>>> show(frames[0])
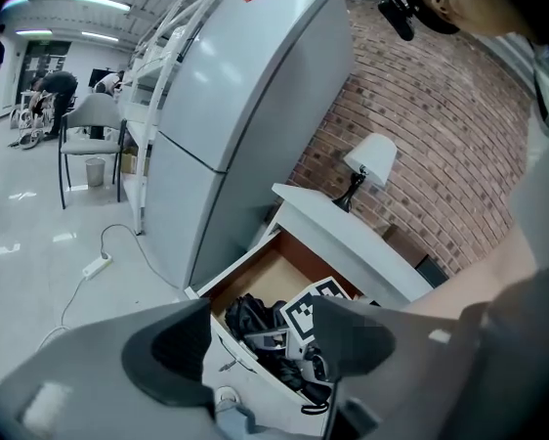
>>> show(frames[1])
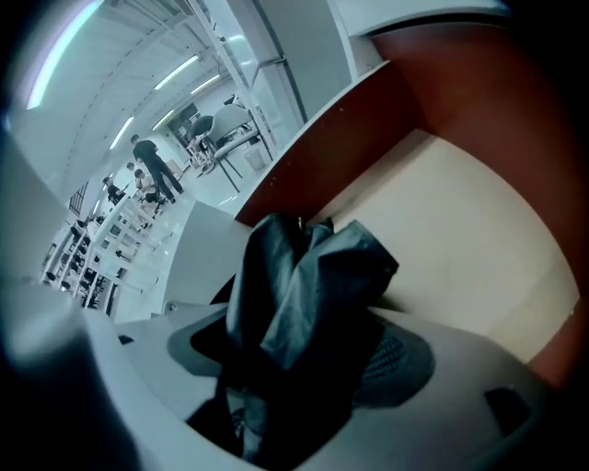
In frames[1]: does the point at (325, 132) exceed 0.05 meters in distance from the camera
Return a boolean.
True
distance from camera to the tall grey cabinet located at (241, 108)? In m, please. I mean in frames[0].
Roughly 0.312 meters.
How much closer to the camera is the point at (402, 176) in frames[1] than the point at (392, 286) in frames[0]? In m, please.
0.126 meters.
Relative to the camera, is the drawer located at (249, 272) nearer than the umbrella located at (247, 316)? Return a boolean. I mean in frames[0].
False
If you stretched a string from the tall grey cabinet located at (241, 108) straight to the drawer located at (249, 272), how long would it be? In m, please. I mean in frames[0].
Roughly 0.448 meters.
